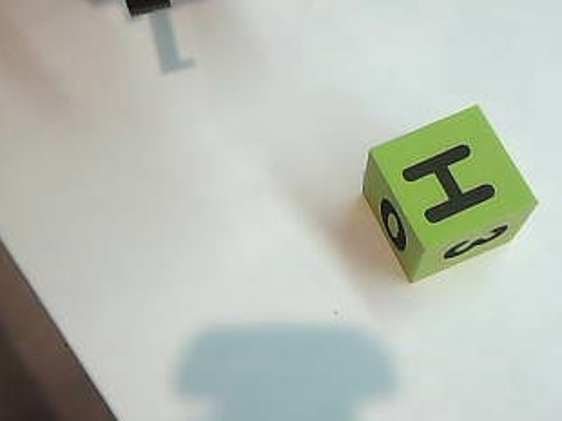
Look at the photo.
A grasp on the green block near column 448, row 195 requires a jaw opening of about 6.3 centimeters.
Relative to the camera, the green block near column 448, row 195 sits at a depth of 33.8 centimeters.
